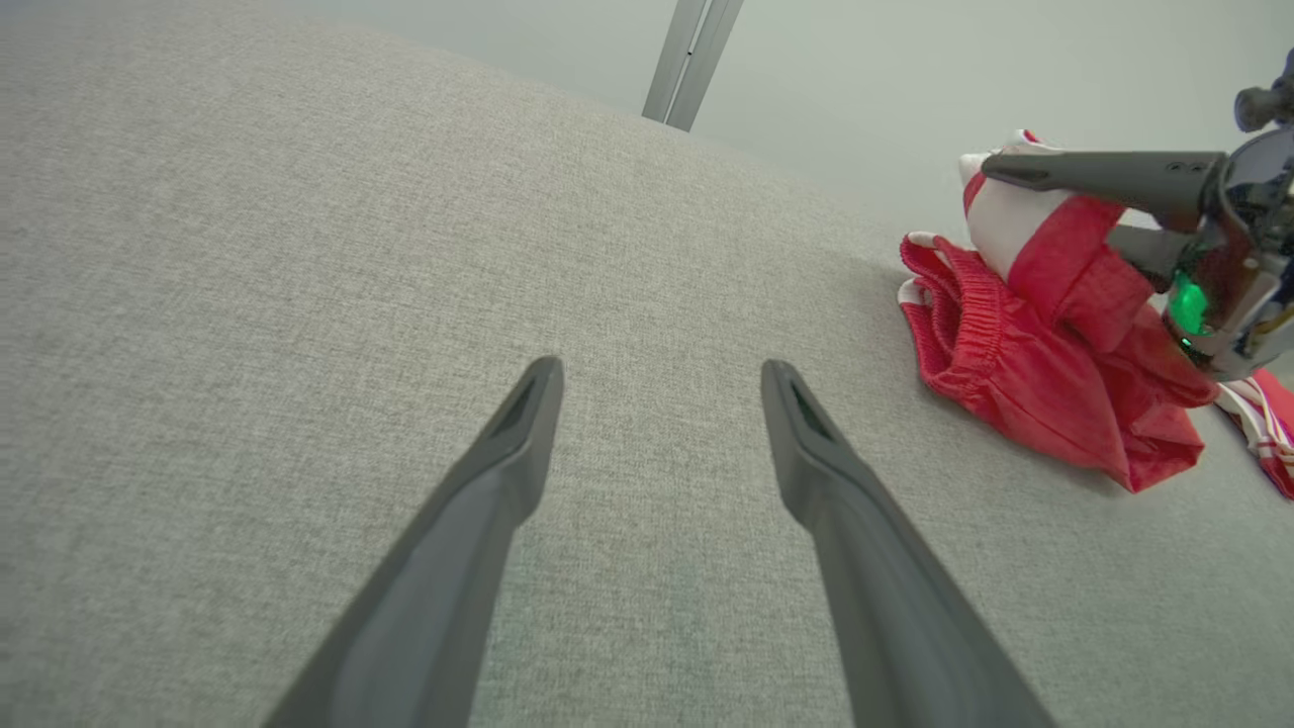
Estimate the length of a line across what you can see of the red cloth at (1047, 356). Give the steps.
Actual size ~ 8.3 cm
Opposite edges: (1012, 439), (1087, 265)
Size in the image = sqrt((1087 - 1012)**2 + (439 - 265)**2) = 189 px
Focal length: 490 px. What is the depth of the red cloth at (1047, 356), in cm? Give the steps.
Distance from the camera = focal length * actual size / size in the image = 490 * 8.3 / 189 = 21.5 cm
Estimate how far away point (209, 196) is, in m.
0.184
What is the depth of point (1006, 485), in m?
0.220
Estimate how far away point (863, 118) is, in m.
0.690
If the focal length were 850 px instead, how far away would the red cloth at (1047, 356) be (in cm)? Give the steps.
Distance from the camera = focal length * actual size / size in the image = 850 * 8.3 / 189 = 37.3 cm
